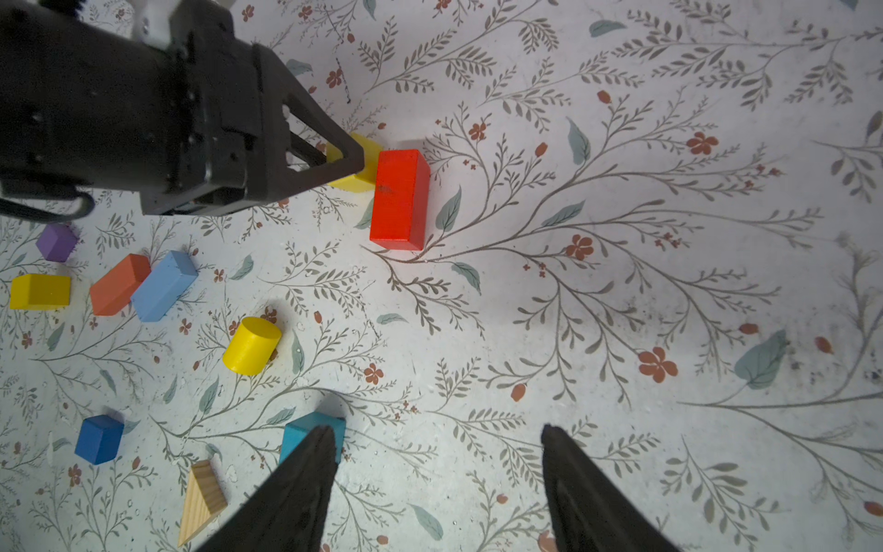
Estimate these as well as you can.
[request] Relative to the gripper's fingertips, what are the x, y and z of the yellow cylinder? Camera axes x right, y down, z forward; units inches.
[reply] (-5.2, -0.1, 5.2)
